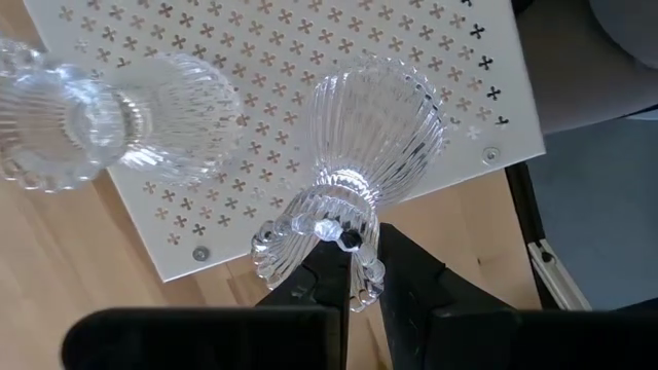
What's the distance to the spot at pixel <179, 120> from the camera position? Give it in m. Roughly 0.175 metres
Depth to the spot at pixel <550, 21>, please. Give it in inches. Roughly 20.0 inches
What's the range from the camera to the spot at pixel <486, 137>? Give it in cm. Roughly 17.7 centimetres
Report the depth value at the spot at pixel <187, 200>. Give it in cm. Roughly 18.7 centimetres
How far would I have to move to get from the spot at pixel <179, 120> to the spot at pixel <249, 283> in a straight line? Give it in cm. Roughly 23.8 centimetres
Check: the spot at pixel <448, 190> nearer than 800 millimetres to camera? Yep
